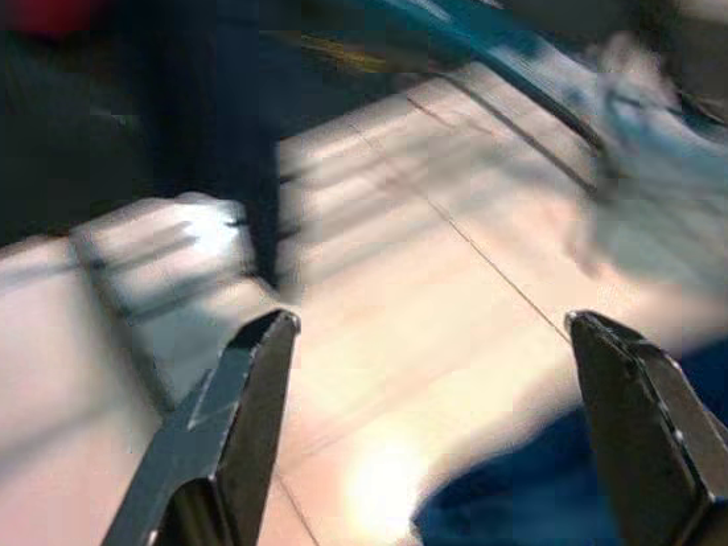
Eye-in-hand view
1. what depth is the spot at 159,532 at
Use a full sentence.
In this image, the depth of the spot at 159,532 is roughly 0.062 m.
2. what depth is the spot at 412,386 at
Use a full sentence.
In this image, the depth of the spot at 412,386 is roughly 0.868 m.
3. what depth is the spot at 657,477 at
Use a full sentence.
In this image, the depth of the spot at 657,477 is roughly 0.074 m.
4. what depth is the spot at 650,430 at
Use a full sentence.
In this image, the depth of the spot at 650,430 is roughly 0.077 m.
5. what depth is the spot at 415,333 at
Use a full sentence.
In this image, the depth of the spot at 415,333 is roughly 0.921 m.
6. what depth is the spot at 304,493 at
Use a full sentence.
In this image, the depth of the spot at 304,493 is roughly 0.783 m.
